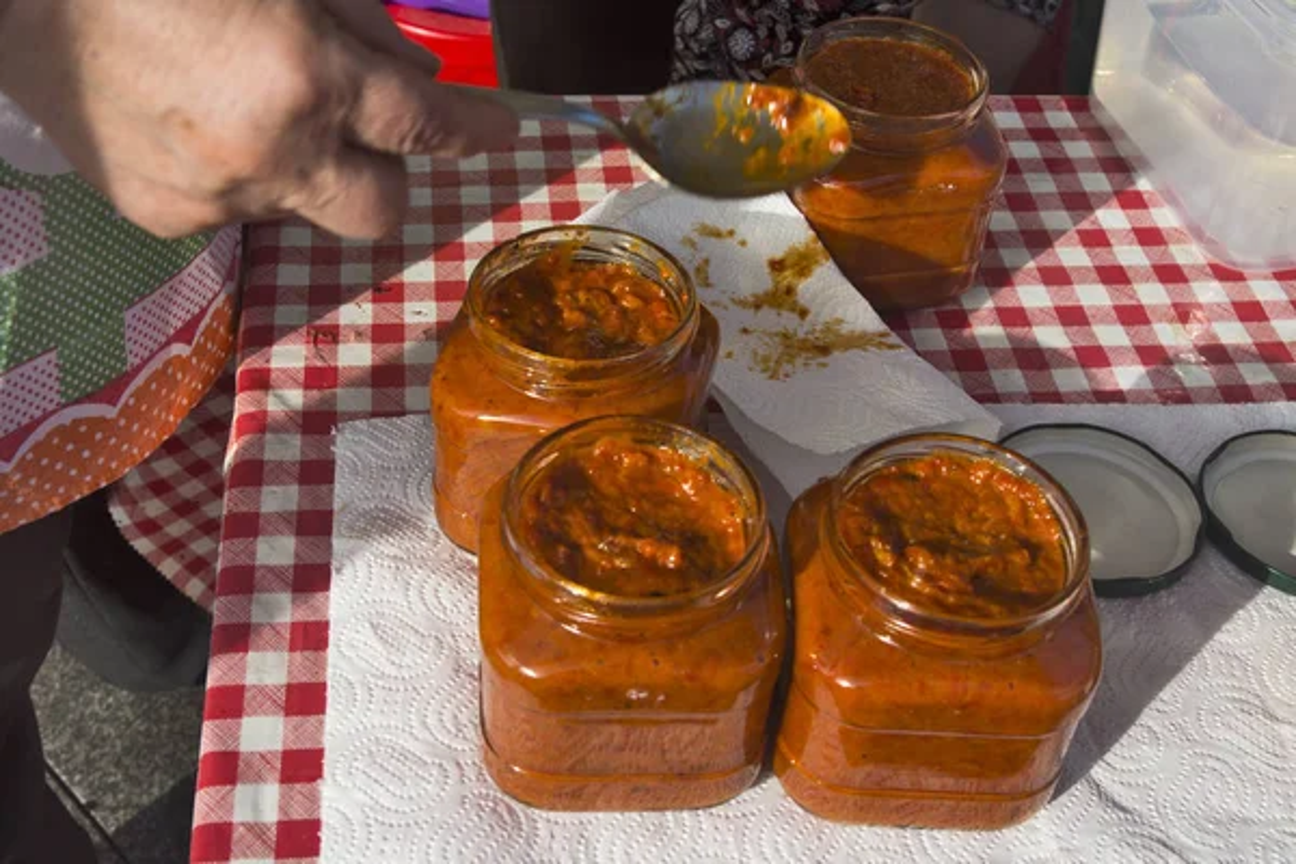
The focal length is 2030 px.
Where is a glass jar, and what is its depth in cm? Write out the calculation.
Position in the image: (627, 633)
Opposite edges: (623, 806), (631, 417)
Size in the image = sqrt((631 - 623)**2 + (806 - 417)**2) = 389 px
Actual size ~ 11.5 cm
Distance = focal length * actual size / size in the image = 2030 * 11.5 / 389 = 60.0 cm
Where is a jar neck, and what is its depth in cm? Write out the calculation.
Position in the image: (934, 621)
Opposite edges: (819, 534), (1087, 595)
Size in the image = sqrt((1087 - 819)**2 + (595 - 534)**2) = 275 px
Actual size ~ 8.0 cm
Distance = focal length * actual size / size in the image = 2030 * 8.0 / 275 = 59.1 cm
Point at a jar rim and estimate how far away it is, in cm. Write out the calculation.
Position in the image: (642, 433)
Opposite edges: (504, 491), (767, 536)
Size in the image = sqrt((767 - 504)**2 + (536 - 491)**2) = 267 px
Actual size ~ 8.1 cm
Distance = focal length * actual size / size in the image = 2030 * 8.1 / 267 = 61.6 cm
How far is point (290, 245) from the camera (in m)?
0.823
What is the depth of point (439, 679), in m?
0.657
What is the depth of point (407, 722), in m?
0.646
